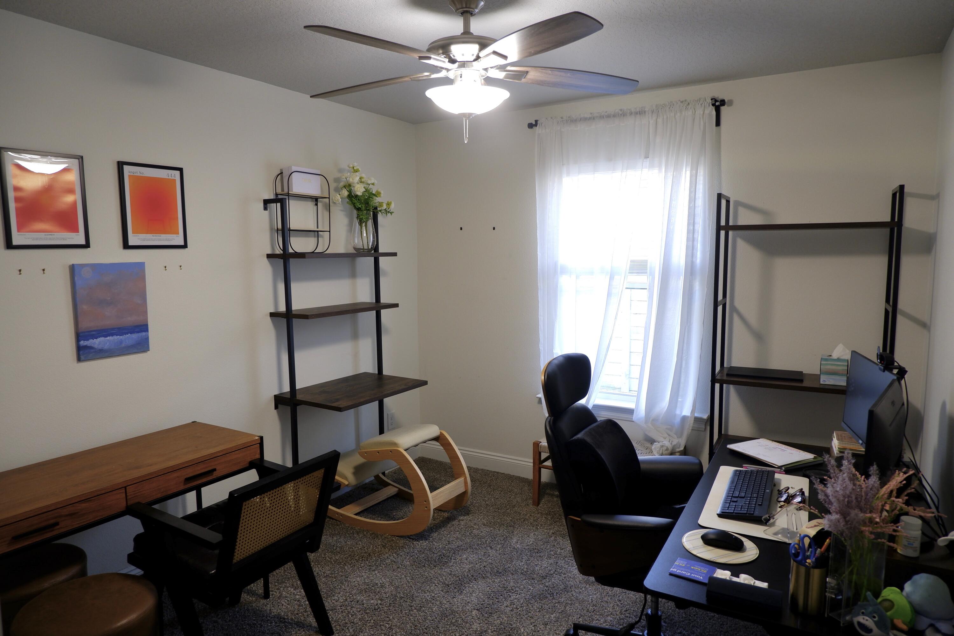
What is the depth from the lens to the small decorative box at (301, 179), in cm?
344.7
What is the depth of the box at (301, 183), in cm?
344.7
